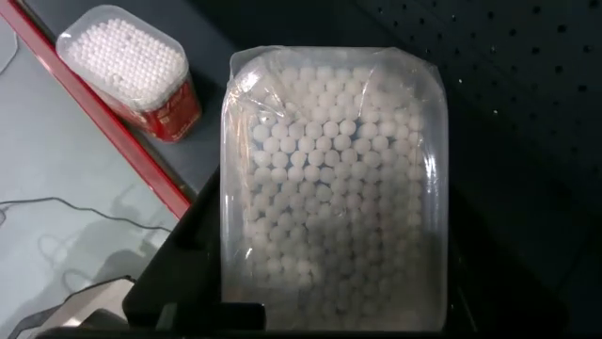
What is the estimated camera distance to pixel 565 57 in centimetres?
27.3

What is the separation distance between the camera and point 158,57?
0.761 ft

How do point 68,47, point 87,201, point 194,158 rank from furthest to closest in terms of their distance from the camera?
point 87,201
point 194,158
point 68,47

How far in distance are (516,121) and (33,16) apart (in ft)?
1.76

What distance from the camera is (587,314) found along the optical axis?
294 millimetres

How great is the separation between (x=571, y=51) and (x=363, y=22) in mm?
203

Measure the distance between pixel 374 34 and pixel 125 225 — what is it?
1.13 metres

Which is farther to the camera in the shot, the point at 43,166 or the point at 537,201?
the point at 43,166

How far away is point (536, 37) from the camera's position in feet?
0.92

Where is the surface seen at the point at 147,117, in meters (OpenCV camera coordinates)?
(-0.120, -0.042, 0.244)

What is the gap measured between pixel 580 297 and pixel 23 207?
1533 millimetres

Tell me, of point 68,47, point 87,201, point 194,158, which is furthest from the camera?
point 87,201

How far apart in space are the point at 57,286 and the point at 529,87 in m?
1.42

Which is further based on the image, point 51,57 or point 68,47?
point 51,57

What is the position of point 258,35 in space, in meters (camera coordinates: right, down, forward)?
(-0.047, -0.156, 0.356)

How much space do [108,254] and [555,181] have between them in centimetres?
128.5

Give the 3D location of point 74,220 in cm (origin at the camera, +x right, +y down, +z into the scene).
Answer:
(-82.4, 18.4, 113.6)

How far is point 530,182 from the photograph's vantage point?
326 millimetres

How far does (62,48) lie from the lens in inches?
9.14

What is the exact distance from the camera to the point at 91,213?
1.14m

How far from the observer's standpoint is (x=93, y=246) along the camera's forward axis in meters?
1.12

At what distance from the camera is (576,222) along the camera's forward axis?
31.7 cm

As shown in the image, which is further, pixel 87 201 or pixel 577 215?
pixel 87 201
